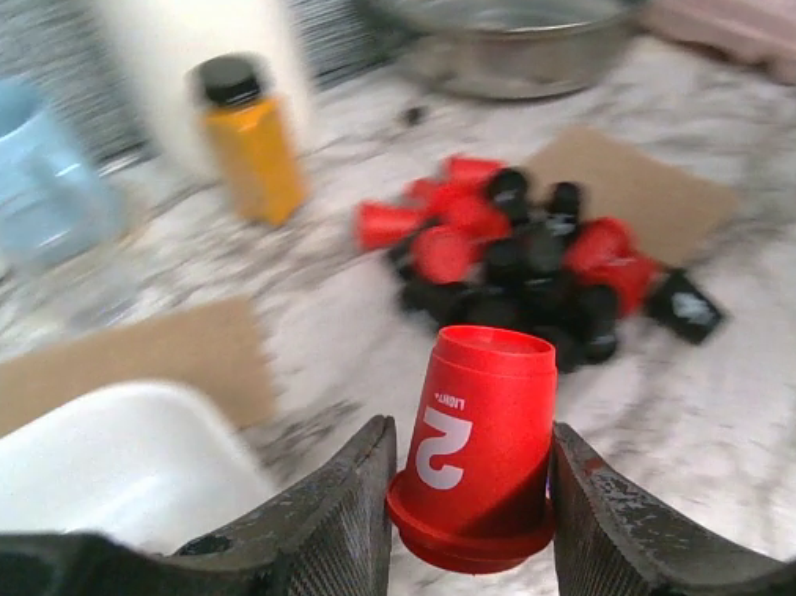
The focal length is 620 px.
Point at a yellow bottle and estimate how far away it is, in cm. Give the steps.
Pixel: (257, 161)
Edge pixels: (214, 154), (283, 128)
Span in pixels = sqrt((283 - 214)**2 + (154 - 128)**2) = 74 px
Real span ~ 4.8 cm
Distance from the camera = focal length * real span / span in pixels = 620 * 4.8 / 74 = 40.2 cm
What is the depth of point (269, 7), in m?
0.419
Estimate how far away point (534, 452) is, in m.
0.118
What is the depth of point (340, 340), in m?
0.377
